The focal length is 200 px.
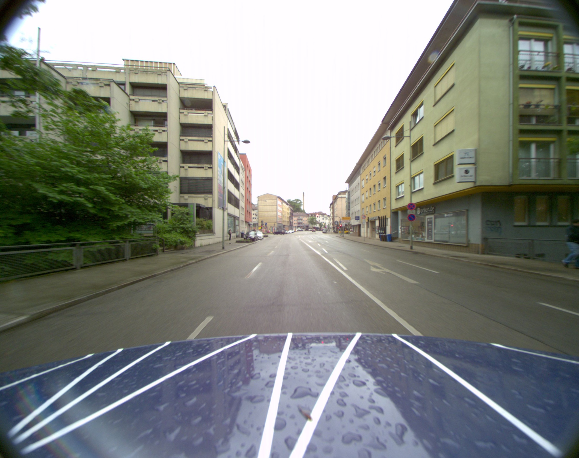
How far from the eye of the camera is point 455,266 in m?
9.52

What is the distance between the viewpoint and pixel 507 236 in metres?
11.9

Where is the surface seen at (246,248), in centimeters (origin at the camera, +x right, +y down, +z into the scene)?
(-427, 164, 1985)

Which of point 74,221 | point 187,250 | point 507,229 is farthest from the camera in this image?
point 187,250

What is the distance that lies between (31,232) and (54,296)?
658cm

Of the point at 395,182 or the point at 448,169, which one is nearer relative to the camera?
the point at 448,169

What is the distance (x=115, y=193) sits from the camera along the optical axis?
34.5 feet

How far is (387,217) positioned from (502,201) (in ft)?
51.3

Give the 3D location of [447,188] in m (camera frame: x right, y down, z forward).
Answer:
(10.29, -2.81, 13.31)

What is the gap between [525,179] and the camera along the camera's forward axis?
11184mm

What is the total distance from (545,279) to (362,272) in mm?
5667

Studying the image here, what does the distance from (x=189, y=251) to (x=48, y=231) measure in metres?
6.88

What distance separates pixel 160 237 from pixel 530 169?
2300 centimetres

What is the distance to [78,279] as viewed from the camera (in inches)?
259

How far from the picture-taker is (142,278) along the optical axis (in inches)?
270

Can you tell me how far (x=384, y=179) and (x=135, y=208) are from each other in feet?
94.2

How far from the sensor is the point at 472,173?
10889 mm

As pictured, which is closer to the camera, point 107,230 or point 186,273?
point 186,273

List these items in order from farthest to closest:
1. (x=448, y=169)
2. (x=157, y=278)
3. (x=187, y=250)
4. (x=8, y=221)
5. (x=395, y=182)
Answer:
(x=395, y=182) → (x=187, y=250) → (x=448, y=169) → (x=8, y=221) → (x=157, y=278)

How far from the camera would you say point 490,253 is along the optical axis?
1185cm

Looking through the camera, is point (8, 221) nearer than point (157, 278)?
No

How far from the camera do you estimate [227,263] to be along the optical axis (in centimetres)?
1027

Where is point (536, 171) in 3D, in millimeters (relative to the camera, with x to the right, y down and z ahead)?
(13546, -3265, 11214)
